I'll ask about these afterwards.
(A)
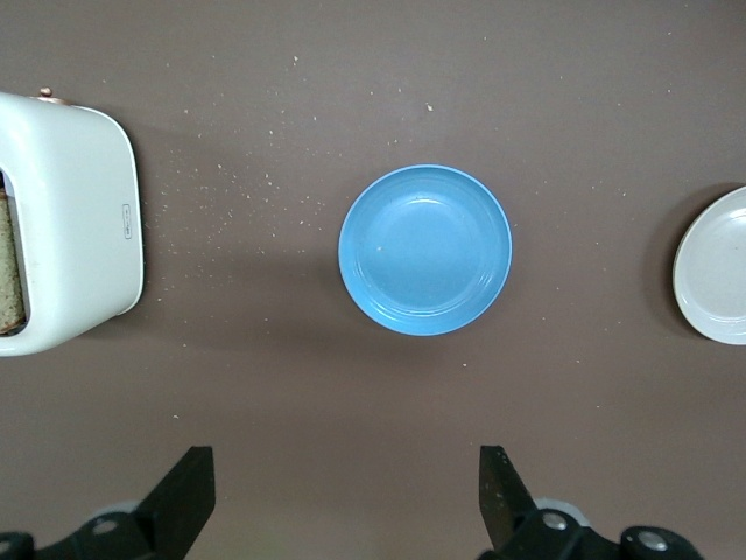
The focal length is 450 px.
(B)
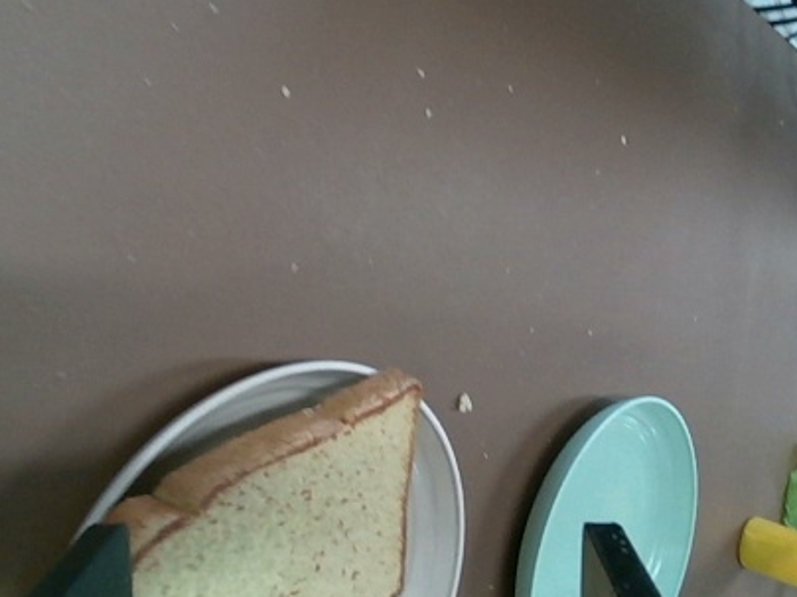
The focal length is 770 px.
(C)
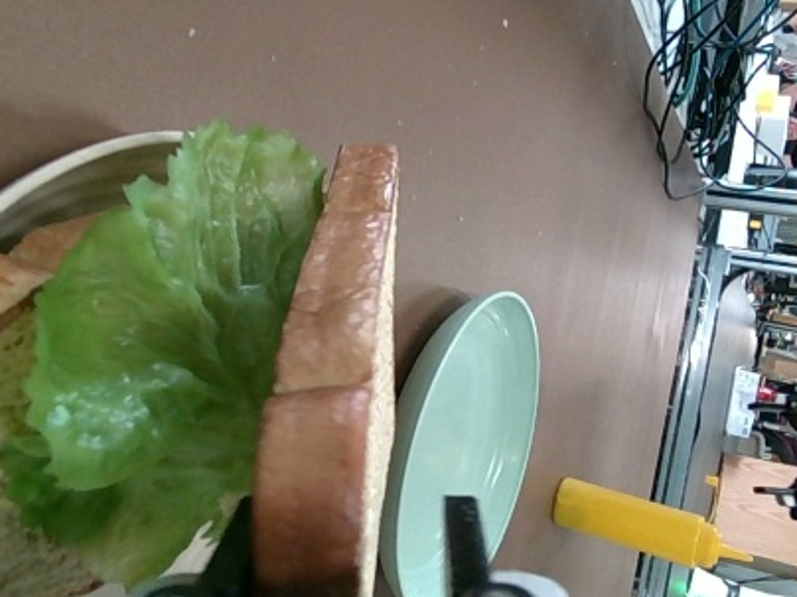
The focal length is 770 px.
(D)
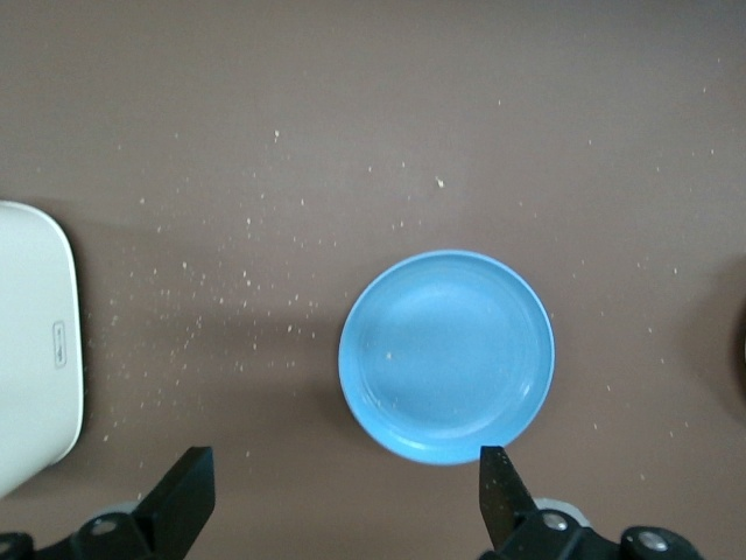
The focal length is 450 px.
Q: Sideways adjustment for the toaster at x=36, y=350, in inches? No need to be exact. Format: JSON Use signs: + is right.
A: {"right_in": -10}
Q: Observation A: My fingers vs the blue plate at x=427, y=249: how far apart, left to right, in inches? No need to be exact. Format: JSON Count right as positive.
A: {"right_in": 3}
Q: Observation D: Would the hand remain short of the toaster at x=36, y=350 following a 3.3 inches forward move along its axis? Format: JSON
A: {"result": true}
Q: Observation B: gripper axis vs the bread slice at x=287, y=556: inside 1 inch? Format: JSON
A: {"result": false}
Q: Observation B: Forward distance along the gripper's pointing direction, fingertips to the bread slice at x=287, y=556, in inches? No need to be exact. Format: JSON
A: {"result_in": 4}
